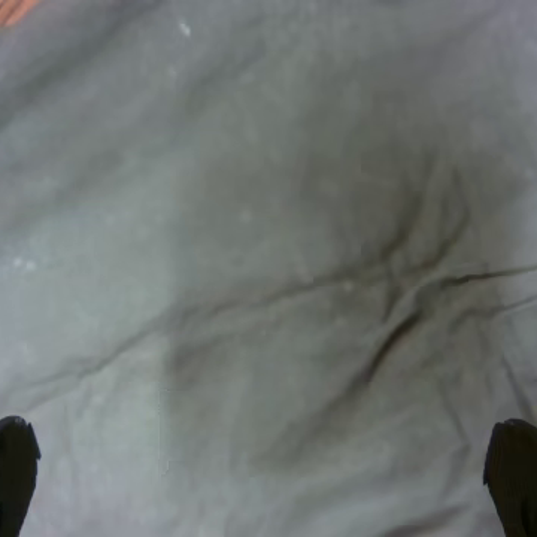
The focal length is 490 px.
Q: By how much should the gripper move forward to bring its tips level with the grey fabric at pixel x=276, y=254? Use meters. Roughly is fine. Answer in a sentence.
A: The along-axis distance from the fingertips to the grey fabric works out to 0.10m.
